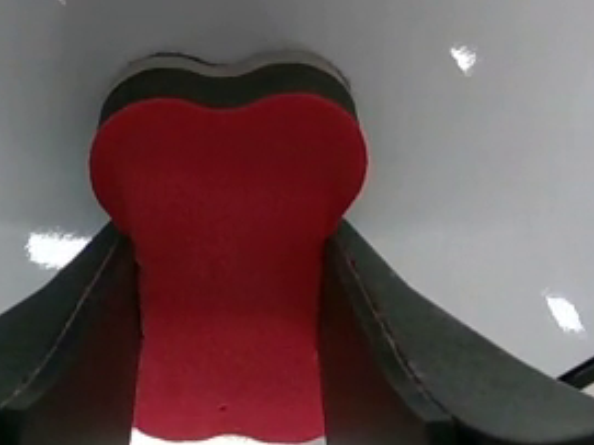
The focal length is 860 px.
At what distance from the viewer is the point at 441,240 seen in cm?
16.2

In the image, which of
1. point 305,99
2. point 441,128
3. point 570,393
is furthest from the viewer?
point 441,128

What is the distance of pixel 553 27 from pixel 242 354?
7.3cm

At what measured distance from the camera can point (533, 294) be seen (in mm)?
173

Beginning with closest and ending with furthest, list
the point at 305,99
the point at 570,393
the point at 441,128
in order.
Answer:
the point at 570,393, the point at 305,99, the point at 441,128

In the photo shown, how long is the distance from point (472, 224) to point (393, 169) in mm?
20

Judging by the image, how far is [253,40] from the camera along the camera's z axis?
134 mm

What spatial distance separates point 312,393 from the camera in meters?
0.147

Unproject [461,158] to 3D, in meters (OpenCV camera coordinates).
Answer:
(0.029, -0.011, 0.152)

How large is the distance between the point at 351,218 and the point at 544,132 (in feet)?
0.120

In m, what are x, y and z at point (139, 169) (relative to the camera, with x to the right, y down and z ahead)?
(-0.023, -0.008, 0.122)

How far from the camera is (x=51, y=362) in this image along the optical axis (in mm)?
86

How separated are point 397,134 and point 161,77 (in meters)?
0.044

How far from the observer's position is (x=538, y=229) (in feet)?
0.533

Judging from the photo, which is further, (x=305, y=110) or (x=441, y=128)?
(x=441, y=128)

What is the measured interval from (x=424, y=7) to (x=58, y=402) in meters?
0.085

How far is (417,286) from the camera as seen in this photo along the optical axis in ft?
0.555

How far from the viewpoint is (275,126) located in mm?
120

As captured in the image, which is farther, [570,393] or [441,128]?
[441,128]

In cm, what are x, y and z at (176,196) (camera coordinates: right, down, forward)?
(-1.8, -0.4, 12.4)

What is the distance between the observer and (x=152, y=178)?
0.123 m

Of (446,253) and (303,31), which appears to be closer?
(303,31)

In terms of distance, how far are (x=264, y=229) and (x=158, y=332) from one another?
0.086 ft
